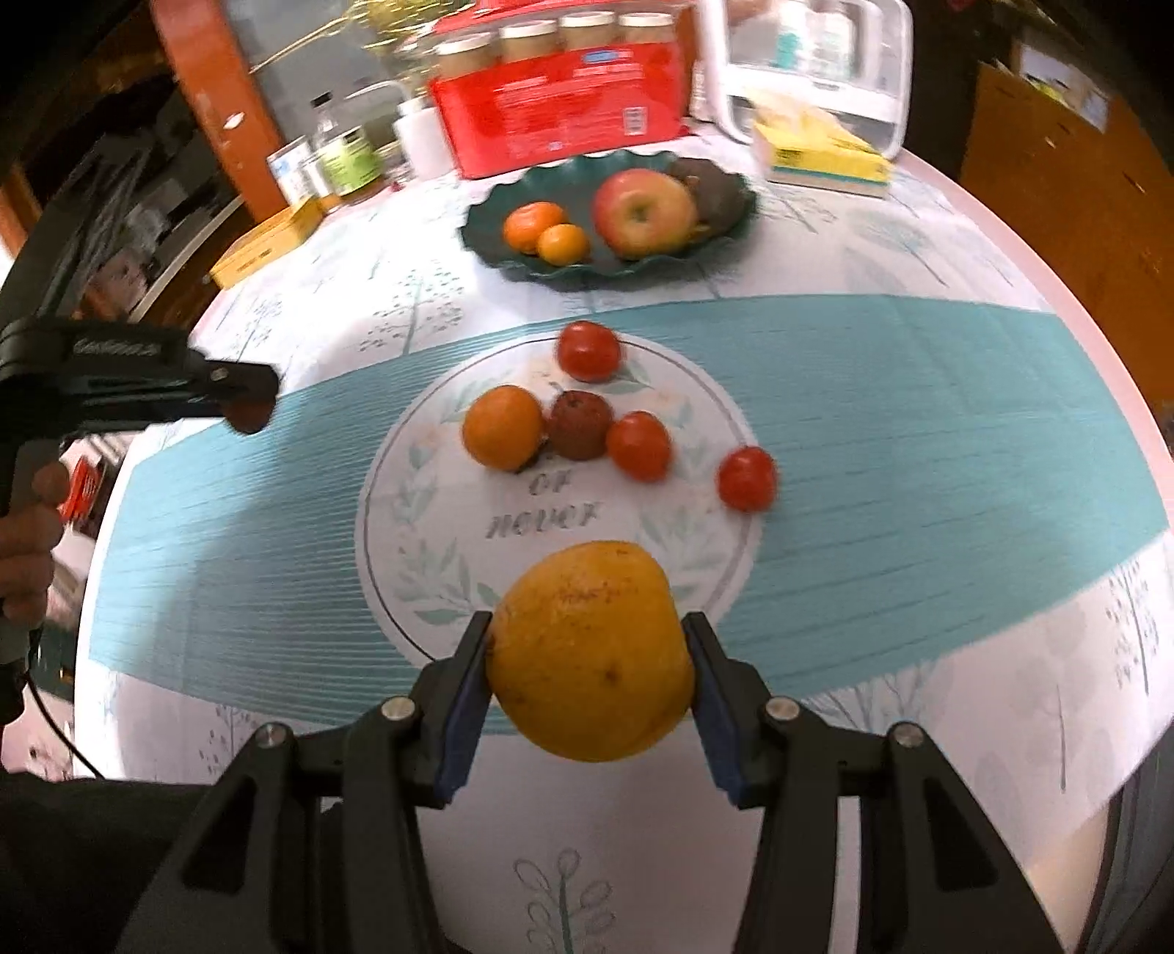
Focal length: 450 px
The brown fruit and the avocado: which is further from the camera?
The avocado, I'd say.
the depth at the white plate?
Somewhere near 22.7 cm.
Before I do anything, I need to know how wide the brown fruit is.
Around 2.9 cm, I'd say.
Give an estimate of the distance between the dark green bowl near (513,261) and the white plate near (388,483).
Roughly 16.6 cm in a straight line.
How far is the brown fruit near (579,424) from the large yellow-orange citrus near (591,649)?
About 12.5 cm.
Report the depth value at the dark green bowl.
Approximately 26.5 cm.
